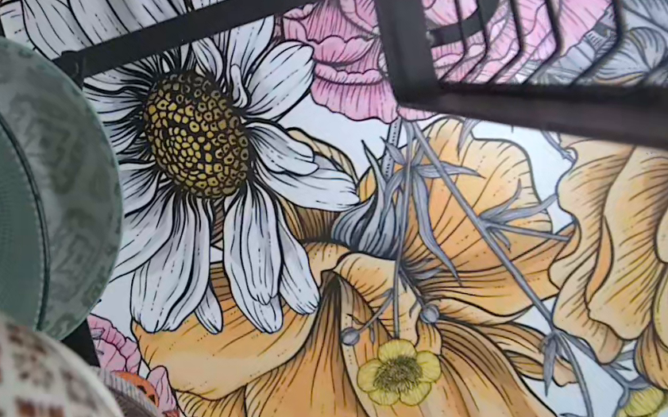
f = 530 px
Estimate the camera's range to the spot at (339, 109). In cm, please. Leave out the unit. -> 43.7
Could you estimate how far the spot at (546, 287) is from the camera, in cm? Leave out the unit. -> 49.9
The spot at (627, 16) — depth, in cm? Leave out the unit. -> 46.1
The spot at (484, 188) is how far from the camera, in cm? Leave out the unit. -> 47.2
The spot at (380, 415): less than 30 centimeters from camera? -> No.
